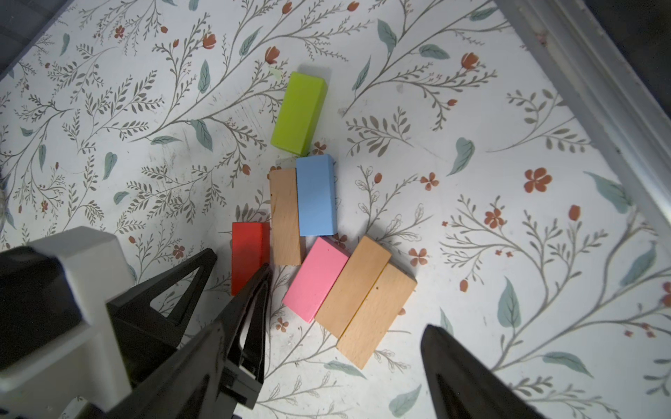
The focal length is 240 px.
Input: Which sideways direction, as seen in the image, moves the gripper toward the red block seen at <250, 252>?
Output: left
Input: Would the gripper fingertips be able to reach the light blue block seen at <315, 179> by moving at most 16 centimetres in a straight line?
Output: Yes.
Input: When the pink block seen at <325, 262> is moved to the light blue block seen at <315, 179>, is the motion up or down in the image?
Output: up
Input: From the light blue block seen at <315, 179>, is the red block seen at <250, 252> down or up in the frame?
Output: down
